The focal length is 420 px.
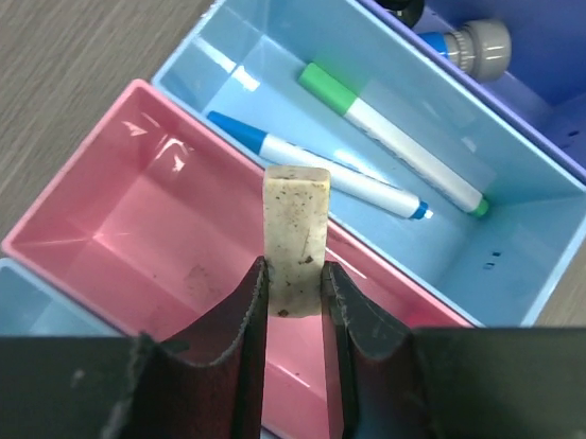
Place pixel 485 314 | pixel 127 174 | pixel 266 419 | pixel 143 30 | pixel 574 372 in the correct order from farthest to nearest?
pixel 143 30, pixel 127 174, pixel 485 314, pixel 266 419, pixel 574 372

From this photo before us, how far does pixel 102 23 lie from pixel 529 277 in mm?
237

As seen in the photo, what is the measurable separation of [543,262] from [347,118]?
11.6 centimetres

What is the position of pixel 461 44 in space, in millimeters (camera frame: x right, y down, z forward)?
(84, -87, 202)

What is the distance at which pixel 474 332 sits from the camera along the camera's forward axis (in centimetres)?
3.5

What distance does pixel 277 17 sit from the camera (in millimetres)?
199

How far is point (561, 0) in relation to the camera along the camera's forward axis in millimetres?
181

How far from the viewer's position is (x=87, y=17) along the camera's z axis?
216 mm

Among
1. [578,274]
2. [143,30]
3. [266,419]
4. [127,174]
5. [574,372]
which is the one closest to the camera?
[574,372]

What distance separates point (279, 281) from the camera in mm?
140

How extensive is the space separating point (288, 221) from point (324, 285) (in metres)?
0.02

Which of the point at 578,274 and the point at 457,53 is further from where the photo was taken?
the point at 578,274

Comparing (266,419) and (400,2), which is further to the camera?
(400,2)

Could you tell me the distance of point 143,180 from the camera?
8.32 inches

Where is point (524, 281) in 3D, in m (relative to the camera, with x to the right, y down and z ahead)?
(0.095, 0.025, 0.166)

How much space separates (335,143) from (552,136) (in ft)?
0.39

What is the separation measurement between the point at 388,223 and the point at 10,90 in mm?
204

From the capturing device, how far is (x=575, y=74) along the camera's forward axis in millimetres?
210

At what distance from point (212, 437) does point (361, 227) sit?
17.4 centimetres

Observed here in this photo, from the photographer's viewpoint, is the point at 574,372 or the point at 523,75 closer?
the point at 574,372

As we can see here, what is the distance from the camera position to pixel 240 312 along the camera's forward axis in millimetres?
96

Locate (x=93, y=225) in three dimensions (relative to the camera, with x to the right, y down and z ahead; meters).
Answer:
(-0.094, 0.003, 0.200)

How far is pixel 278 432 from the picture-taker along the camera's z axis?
0.15 m
